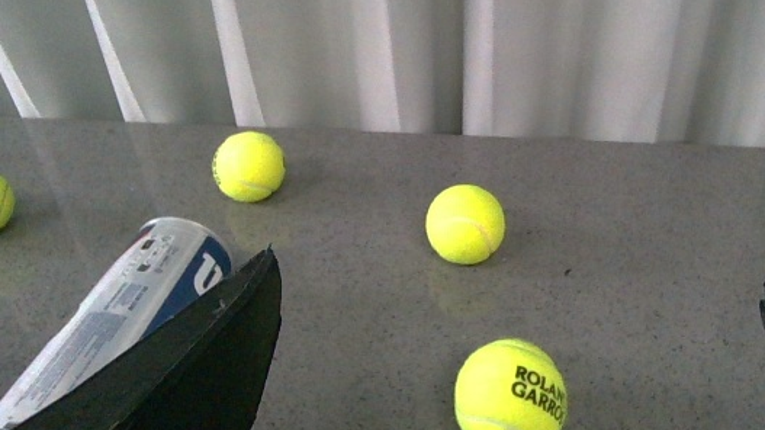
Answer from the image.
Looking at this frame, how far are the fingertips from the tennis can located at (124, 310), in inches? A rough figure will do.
14 inches from the fingertips.
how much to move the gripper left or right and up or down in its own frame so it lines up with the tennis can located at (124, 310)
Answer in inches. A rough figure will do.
It's 9 inches to the left and 8 inches down.
